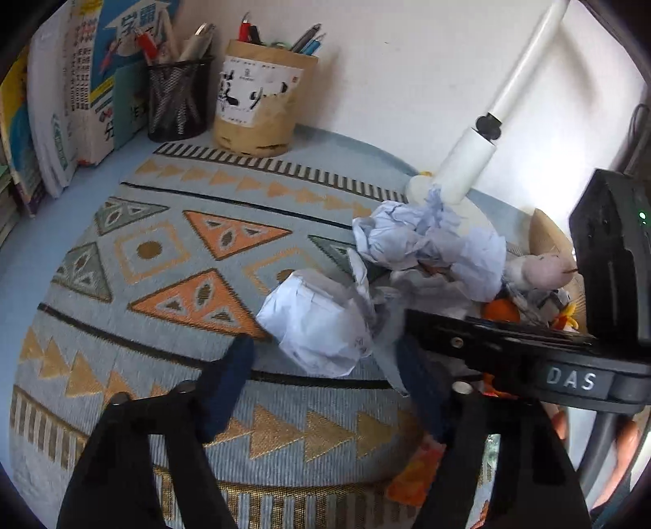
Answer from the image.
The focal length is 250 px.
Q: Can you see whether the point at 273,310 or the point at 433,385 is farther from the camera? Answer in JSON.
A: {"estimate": "point at 273,310"}
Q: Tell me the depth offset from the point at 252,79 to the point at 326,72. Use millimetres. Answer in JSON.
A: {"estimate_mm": 64}
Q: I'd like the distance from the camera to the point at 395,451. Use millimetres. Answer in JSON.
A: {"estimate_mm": 108}
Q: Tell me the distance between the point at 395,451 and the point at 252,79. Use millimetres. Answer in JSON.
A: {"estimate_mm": 296}
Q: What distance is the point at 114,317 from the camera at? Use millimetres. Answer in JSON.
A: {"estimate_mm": 103}
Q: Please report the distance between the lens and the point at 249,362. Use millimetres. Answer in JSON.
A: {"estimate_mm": 105}
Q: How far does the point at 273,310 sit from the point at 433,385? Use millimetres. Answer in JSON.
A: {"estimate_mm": 80}
